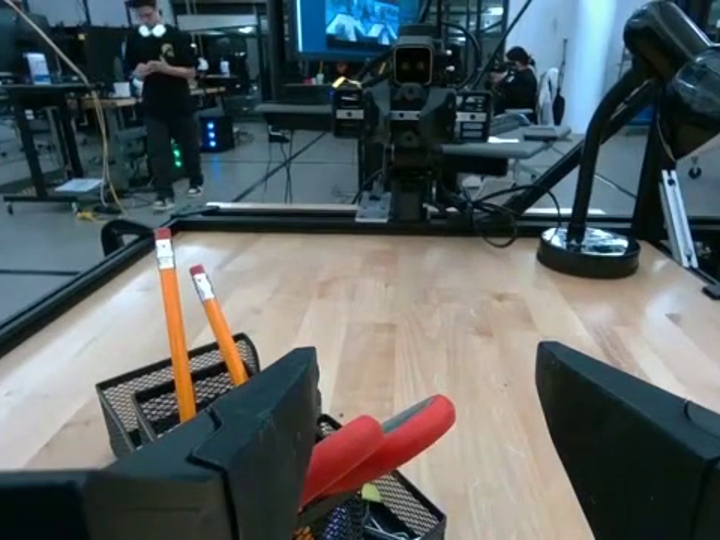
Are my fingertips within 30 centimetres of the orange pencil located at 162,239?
yep
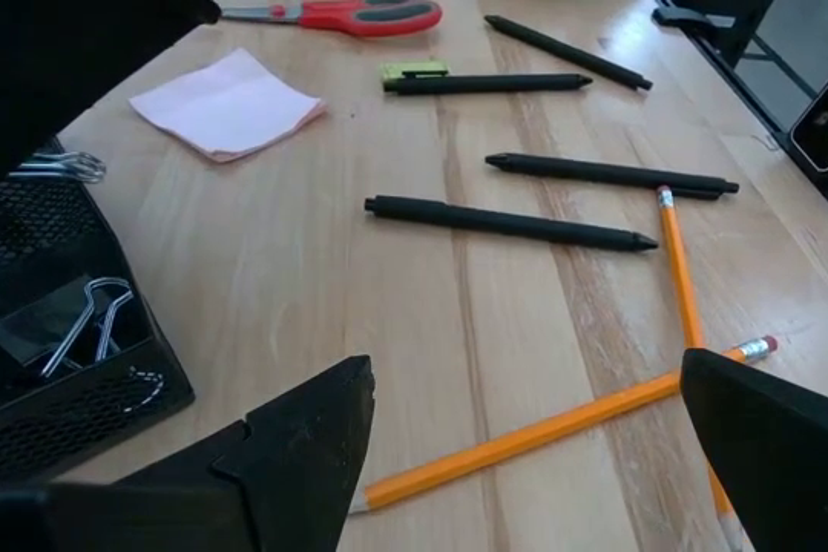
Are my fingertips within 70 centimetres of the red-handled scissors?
yep
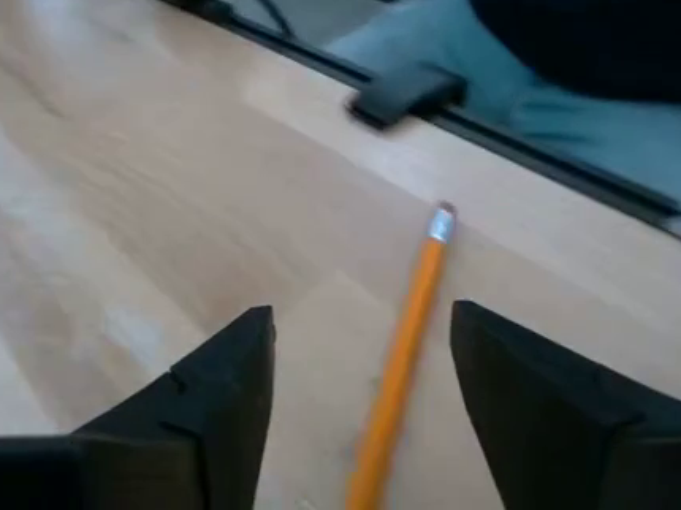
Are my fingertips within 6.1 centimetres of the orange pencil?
yep
